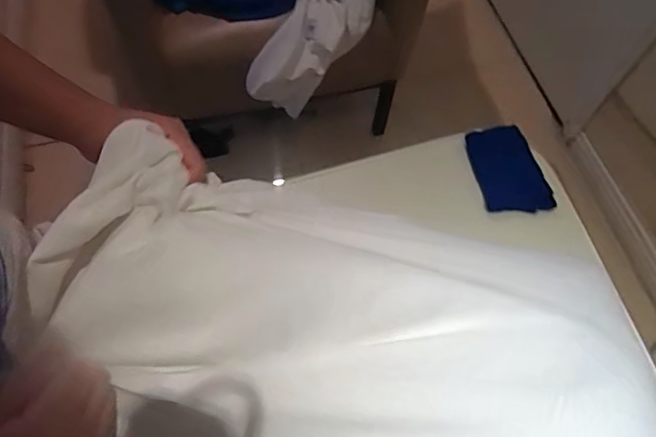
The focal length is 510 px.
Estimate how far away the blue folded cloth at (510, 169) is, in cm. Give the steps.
Opposite edges: (494, 126), (525, 213)
Real size: about 14.2 cm
Size in pixels = sqrt((525 - 494)^2 + (213 - 126)^2) = 92 px
Depth = focal length * real size / size in pixels = 510 * 14.2 / 92 = 78.7 cm
